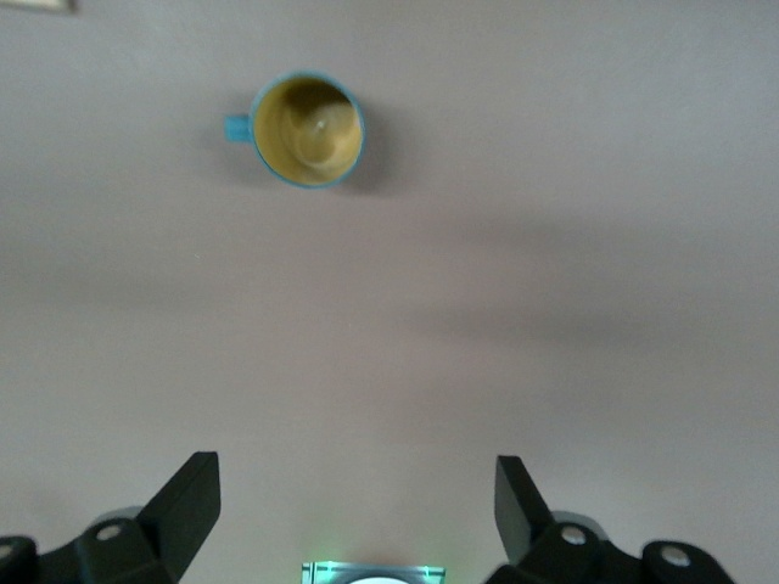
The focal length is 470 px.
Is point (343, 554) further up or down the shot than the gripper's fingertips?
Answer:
Down
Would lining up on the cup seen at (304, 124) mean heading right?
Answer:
No
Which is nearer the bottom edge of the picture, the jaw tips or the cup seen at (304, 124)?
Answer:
The jaw tips
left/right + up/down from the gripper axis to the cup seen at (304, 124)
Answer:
Left 6.6 centimetres; up 18.2 centimetres
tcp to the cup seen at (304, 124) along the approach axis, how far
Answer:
Approx. 28.8 centimetres
